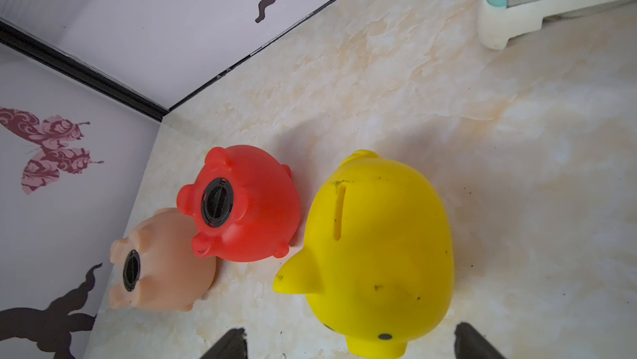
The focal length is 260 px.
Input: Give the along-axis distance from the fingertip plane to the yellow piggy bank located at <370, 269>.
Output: The remaining forward travel before the fingers are even with the yellow piggy bank located at <370, 269> is 3.8 centimetres.
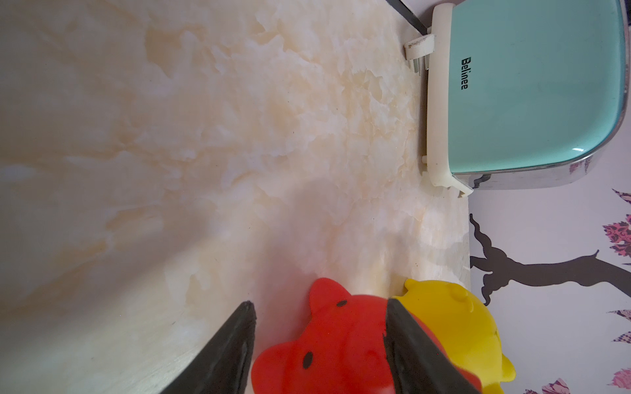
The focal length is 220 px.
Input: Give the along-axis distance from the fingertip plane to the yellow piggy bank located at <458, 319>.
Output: The remaining forward travel before the fingers are even with the yellow piggy bank located at <458, 319> is 8.0 centimetres.
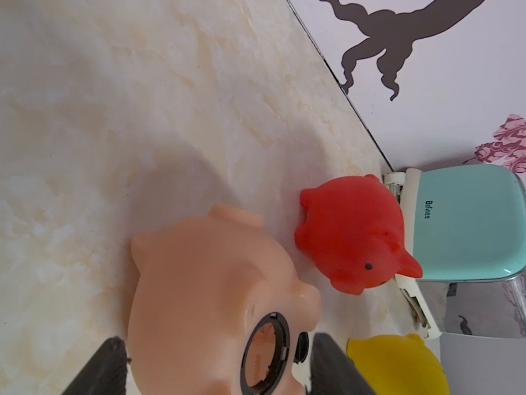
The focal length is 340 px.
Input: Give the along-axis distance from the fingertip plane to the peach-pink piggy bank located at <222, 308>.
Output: The remaining forward travel before the fingers are even with the peach-pink piggy bank located at <222, 308> is 5.2 centimetres.
